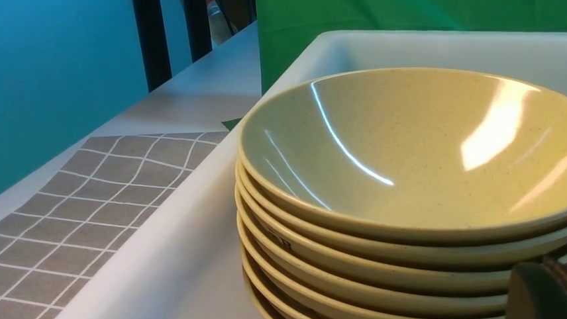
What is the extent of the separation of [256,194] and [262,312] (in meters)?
0.07

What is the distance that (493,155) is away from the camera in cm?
41.6

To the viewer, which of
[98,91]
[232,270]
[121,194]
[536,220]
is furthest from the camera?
[98,91]

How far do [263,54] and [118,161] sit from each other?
0.23 meters

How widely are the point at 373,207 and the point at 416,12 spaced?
1.146 ft

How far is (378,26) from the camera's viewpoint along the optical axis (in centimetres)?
71.6

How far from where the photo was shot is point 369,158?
1.470 feet

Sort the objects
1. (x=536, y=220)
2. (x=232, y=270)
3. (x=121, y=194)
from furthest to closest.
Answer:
(x=121, y=194) > (x=232, y=270) > (x=536, y=220)

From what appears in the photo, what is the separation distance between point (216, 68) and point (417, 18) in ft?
1.59

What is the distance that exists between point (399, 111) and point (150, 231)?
0.703ft

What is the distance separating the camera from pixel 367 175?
0.44m

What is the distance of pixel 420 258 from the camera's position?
28.1cm

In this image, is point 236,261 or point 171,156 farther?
point 171,156

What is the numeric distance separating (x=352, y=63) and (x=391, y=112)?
248 mm

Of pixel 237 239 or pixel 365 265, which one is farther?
pixel 237 239

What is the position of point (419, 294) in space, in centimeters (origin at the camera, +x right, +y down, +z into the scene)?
(6.6, 6.6, 28.8)

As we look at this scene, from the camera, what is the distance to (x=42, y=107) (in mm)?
2031

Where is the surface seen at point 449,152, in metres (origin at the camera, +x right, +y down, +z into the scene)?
(0.123, -0.005, 0.436)

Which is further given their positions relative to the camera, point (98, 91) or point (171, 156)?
point (98, 91)

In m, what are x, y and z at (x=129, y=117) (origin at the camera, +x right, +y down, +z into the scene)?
(-0.226, -0.062, 0.908)

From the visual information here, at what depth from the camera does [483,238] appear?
27.6 cm

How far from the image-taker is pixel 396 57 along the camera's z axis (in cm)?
67.8

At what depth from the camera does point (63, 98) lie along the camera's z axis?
2120mm
